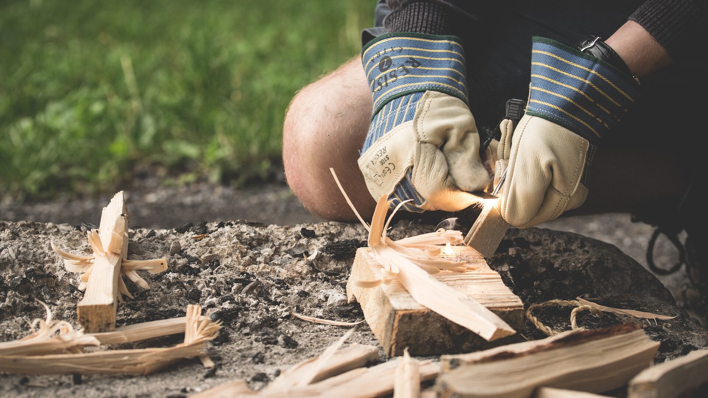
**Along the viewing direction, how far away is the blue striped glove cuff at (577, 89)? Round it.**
0.85 metres

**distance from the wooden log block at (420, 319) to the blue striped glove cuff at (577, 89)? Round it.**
0.29 metres

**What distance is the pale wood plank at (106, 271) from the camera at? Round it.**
0.81 metres

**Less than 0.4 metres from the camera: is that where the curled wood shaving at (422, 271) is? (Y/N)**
N

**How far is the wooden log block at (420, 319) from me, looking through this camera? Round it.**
0.76 metres

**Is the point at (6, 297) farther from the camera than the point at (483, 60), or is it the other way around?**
The point at (483, 60)

